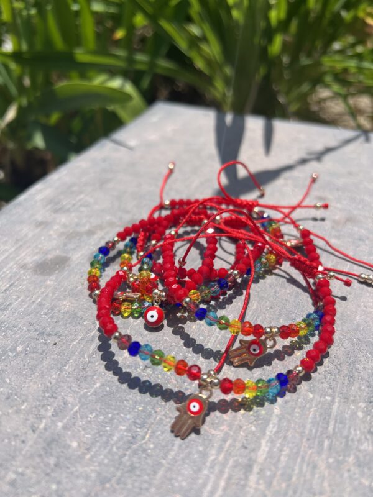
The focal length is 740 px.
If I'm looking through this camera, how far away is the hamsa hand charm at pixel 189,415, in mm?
199 mm
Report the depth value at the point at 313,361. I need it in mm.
211 mm
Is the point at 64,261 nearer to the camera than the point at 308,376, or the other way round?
The point at 308,376
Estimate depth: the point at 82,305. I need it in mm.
235 mm
